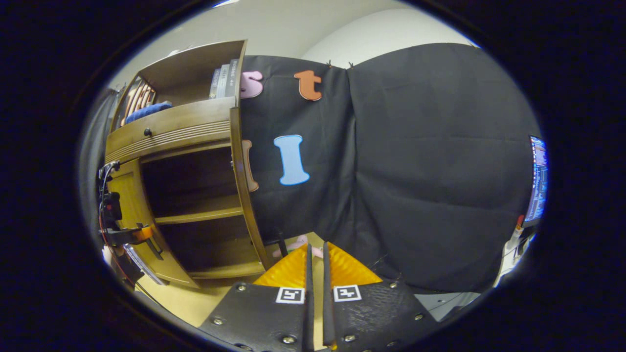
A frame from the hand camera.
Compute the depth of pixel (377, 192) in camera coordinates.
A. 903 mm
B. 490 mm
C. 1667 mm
A

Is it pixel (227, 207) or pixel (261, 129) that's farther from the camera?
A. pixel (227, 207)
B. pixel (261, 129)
B

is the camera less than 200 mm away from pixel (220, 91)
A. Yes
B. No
B

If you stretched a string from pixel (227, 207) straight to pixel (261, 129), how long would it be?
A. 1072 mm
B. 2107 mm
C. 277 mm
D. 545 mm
D

